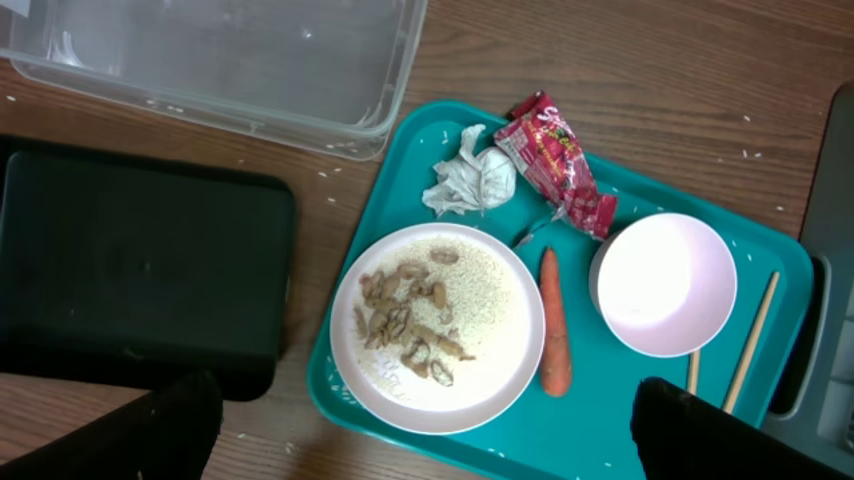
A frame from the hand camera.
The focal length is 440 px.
If the teal tray at column 614, row 402 were pushed a little toward the right edge of the frame, would it get farther from the centre?
A: no B: yes
B
To slide the tub at column 242, row 67 toward the centre of the photo, which side of it should I push, right or left?
A: left B: right
A
Scanning the camera image from right to left, does the wrapper show up earlier than the gripper?
A: no B: yes
B
